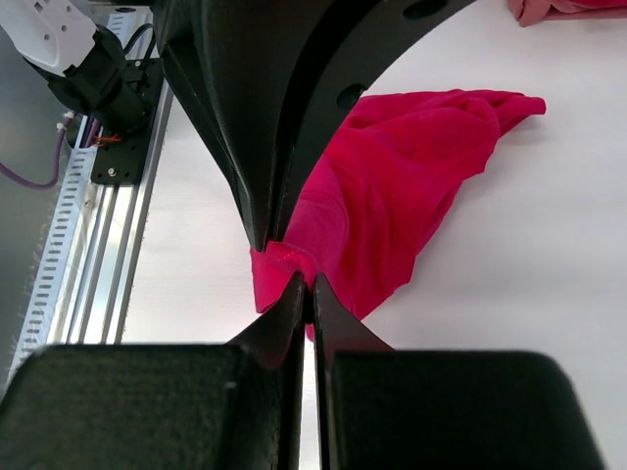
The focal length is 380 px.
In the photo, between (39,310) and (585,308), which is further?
(39,310)

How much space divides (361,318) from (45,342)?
0.38 metres

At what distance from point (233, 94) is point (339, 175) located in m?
0.31

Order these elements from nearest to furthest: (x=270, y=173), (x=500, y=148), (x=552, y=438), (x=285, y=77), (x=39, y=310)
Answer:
(x=552, y=438)
(x=285, y=77)
(x=270, y=173)
(x=500, y=148)
(x=39, y=310)

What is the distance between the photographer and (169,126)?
1.717ft

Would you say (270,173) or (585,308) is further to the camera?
(585,308)

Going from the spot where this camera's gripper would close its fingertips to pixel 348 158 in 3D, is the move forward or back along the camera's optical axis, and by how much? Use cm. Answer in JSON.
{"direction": "forward", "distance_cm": 24.5}

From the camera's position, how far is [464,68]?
47.4cm

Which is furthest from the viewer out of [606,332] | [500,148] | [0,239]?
[0,239]

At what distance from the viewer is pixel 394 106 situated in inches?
17.27

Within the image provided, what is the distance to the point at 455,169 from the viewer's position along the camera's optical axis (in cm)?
39.3

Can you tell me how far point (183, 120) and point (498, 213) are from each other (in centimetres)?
41.4

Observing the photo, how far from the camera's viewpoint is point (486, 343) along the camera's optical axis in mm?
372

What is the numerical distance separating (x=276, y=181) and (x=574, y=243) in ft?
1.26

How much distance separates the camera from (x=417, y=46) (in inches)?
19.52

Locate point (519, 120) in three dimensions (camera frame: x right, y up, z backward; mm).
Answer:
(228, 127, -424)

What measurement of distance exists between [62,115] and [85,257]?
23.9cm

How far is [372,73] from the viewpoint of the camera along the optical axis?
0.09 m

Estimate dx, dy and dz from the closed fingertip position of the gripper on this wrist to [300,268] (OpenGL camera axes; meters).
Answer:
(-0.003, 0.005, 0.001)

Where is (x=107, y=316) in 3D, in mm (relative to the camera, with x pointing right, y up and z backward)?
(-246, -97, -451)

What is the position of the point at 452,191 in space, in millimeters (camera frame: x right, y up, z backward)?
(144, 45, -401)

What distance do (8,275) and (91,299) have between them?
0.437 ft

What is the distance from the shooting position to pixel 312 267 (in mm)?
147

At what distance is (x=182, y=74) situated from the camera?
0.13 m

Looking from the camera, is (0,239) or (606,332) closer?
(606,332)

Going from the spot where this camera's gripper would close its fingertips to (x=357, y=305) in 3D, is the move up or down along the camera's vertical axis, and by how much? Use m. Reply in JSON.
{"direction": "down", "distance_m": 0.049}

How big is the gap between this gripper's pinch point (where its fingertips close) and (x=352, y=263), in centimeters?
21.4
